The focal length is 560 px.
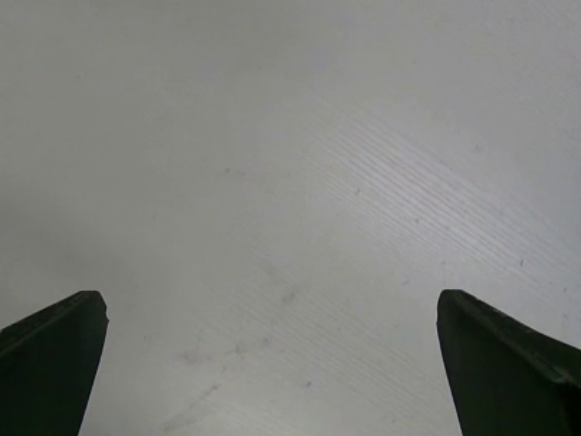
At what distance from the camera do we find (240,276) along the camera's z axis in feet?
1.253

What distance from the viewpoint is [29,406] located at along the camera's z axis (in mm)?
107

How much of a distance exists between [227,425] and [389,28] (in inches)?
11.64

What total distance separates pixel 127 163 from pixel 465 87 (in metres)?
0.239

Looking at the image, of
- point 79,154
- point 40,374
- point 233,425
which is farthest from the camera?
point 233,425

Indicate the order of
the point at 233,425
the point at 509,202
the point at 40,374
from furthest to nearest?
the point at 509,202
the point at 233,425
the point at 40,374

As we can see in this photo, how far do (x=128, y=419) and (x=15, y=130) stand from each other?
0.202 m

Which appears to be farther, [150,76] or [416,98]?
[416,98]

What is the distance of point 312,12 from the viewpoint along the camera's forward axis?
38.0 cm

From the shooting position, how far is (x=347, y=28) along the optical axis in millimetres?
385

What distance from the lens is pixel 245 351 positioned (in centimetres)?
38.5

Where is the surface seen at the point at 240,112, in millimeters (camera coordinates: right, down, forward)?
(-33, -69, 376)

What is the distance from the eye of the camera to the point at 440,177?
39.8 cm

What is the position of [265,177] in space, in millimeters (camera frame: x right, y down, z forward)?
(-17, -27, 381)

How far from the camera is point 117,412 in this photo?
372 millimetres

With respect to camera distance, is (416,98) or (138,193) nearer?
(138,193)

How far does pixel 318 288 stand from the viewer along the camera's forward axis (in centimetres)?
39.2

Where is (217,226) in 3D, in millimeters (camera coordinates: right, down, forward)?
(-49, 6, 377)

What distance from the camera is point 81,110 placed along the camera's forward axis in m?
0.358

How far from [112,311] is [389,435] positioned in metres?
0.217

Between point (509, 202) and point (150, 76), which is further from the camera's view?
point (509, 202)

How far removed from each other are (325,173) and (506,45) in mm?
161
